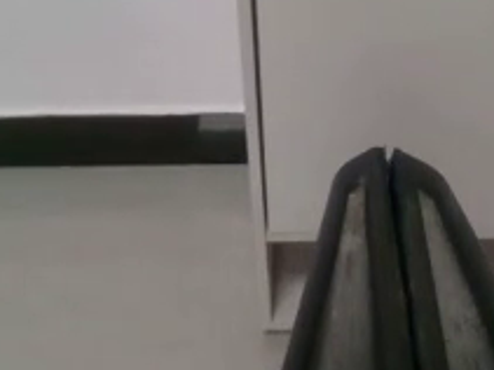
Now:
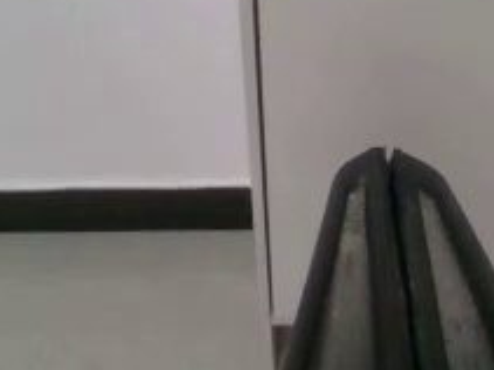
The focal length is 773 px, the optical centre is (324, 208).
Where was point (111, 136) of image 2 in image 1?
[90, 54]
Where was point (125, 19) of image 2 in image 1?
out of view
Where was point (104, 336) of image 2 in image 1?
[83, 271]
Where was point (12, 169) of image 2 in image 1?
out of view
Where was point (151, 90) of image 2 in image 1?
out of view
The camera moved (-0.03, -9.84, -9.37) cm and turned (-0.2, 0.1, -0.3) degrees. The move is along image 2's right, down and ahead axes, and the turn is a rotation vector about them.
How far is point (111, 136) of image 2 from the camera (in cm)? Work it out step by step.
In image 1: (90, 54)
Lens distortion: small
Corrected for the turn = (90, 54) rotated by (0.2, -0.1, 0.3) degrees = (89, 50)
Parallax in y = 50 - 136 = -86 px
Pixels from centre = 50 - 208 = -158 px
Depth = (focal length * move down - pixels from centre * move ahead) / parallax = (773 * (-9.84) - (-158) * (-9.37)) / (-86) = (-7606.32 - 1480.46) / (-86) = -9086.78 / (-86) = 105.7 cm
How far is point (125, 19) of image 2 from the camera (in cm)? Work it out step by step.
In image 1: out of view, so can't triangulate
Depth by eye ~ 91.9 cm
